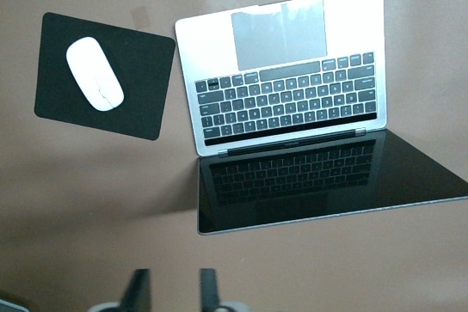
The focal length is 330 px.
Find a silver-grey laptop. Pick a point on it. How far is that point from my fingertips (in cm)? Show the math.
Where the fingertips would meet: pixel (174, 288), depth ≈ 16.4 cm
Silver-grey laptop: pixel (289, 72), depth ≈ 50.5 cm
Forward = object depth − fingertip depth = 50.5 − 16.4 = 34.1 cm
Right of the fingertips ≈ 15.3 cm
Down from the fingertips ≈ -19.9 cm
Total distance = √(forward² + right² + down²) = √(34.1² + 15.3² + (-19.9)²) = 42.3 cm
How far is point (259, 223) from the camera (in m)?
0.359
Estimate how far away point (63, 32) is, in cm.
50.5
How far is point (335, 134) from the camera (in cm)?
52.9
